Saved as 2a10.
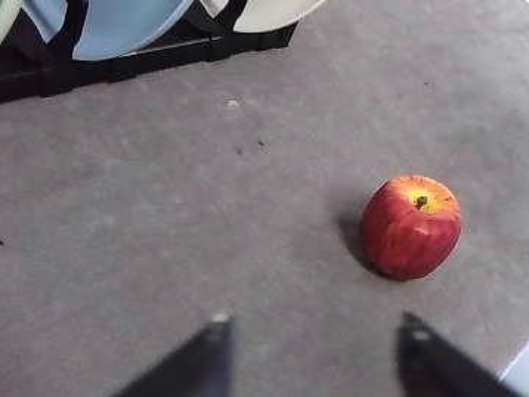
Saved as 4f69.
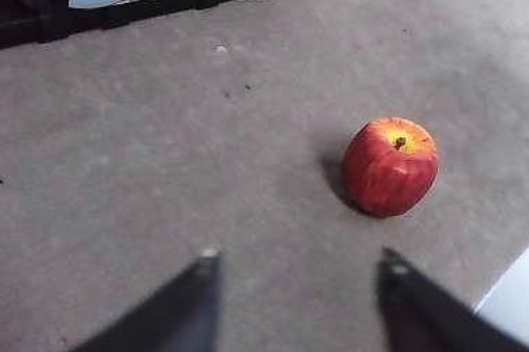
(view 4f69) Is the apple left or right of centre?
right
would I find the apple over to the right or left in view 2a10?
right
